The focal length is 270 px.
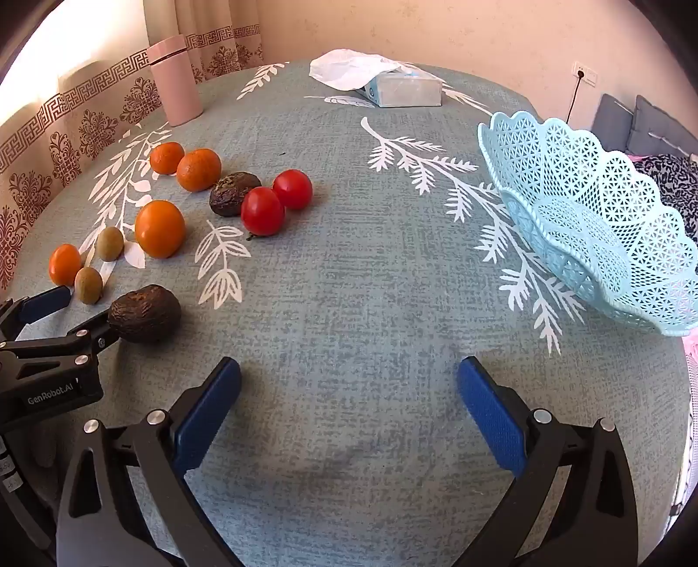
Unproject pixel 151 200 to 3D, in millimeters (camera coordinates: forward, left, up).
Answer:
(198, 186, 82)

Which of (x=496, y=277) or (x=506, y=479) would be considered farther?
(x=496, y=277)

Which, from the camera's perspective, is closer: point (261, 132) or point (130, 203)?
point (130, 203)

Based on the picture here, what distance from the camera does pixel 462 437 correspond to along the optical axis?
0.09 m

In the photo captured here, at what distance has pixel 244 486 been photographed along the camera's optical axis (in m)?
0.08

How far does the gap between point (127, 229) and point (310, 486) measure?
24.0cm

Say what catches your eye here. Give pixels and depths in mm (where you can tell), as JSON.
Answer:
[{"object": "tissue pack", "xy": [398, 89], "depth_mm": 257}, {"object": "teal leaf-print tablecloth", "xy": [349, 270], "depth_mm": 143}, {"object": "empty light blue lattice basket", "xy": [579, 218]}]

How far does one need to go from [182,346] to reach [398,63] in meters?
0.36

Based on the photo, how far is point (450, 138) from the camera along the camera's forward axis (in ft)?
0.76

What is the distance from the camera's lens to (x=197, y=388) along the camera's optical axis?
80mm

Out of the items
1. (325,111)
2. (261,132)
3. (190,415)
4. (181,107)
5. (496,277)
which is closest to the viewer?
(190,415)

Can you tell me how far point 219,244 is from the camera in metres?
0.16

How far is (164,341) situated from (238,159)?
0.589 feet

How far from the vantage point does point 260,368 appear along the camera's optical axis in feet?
0.38

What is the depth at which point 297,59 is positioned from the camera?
857 mm

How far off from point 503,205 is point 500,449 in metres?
0.18

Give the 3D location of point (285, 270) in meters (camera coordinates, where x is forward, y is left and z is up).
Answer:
(0.145, 0.033, 0.009)

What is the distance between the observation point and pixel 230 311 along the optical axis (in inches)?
5.20
